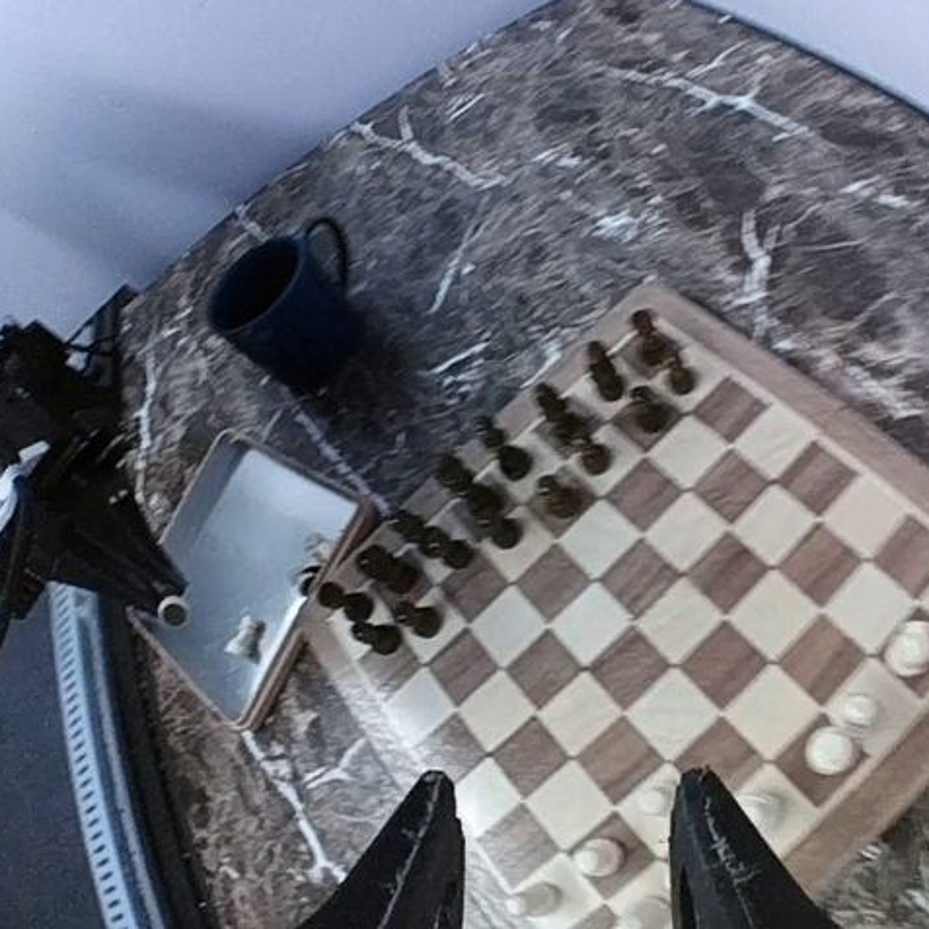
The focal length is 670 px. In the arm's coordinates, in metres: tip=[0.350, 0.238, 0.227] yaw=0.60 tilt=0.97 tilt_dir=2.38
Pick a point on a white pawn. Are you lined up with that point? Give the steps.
White pawn: pixel (540, 898)
Spot straight below the gripper: (706, 790)
Error right in the image ≈ -0.071 m
Error up in the image ≈ -0.049 m
Image right, in the arm's axes = (cos(yaw), sin(yaw)) = (cos(0.60), sin(0.60)) = (0.825, 0.565)
Image up, in the arm's axes = (-sin(yaw), cos(yaw)) = (-0.565, 0.825)
Move = error right × image right + error up × image up = -0.071 × (0.825, 0.565) + (-0.049) × (-0.565, 0.825) = (-0.031, -0.081) m
Target = tip + move = (0.350, 0.238) + (-0.031, -0.081) = (0.319, 0.157) m
Distance to move = √((-0.031)² + (-0.081)²) = 0.087 m
Lined up (within 0.02 m)? 0.087 ≥ 0.02, so no
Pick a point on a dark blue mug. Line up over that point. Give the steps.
Dark blue mug: pixel (291, 316)
Spot straight below the gripper: (706, 790)
Error right in the image ≈ -0.237 m
Error up in the image ≈ 0.282 m
Image right, in the arm's axes = (cos(yaw), sin(yaw)) = (cos(0.60), sin(0.60)) = (0.825, 0.565)
Image up, in the arm's axes = (-sin(yaw), cos(yaw)) = (-0.565, 0.825)
Move = error right × image right + error up × image up = -0.237 × (0.825, 0.565) + 0.282 × (-0.565, 0.825) = (-0.355, 0.099) m
Target = tip + move = (0.350, 0.238) + (-0.355, 0.099) = (-0.005, 0.337) m
Distance to move = √((-0.355)² + 0.099²) = 0.369 m
Lined up before the move (within 0.02 m)? 0.369 ≥ 0.02, so no
